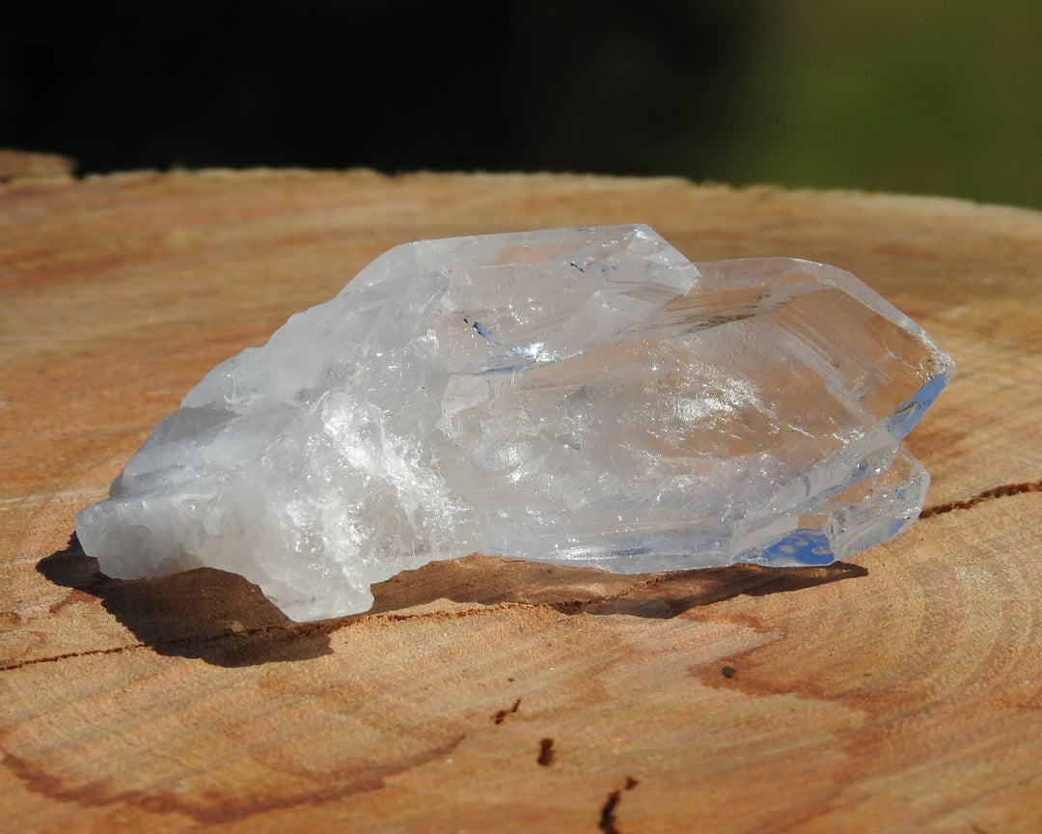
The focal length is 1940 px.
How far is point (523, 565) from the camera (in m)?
0.153
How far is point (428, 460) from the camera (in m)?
0.146
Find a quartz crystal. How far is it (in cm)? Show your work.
Pixel: (538, 426)
Endpoints: (76, 519), (951, 369)
Size in the image = √((951 - 76)² + (519 - 369)²) = 888 px
Real size ≈ 6.8 cm
Depth = focal length · real size / size in the image = 1940 · 6.8 / 888 = 14.9 cm
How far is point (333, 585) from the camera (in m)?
0.138
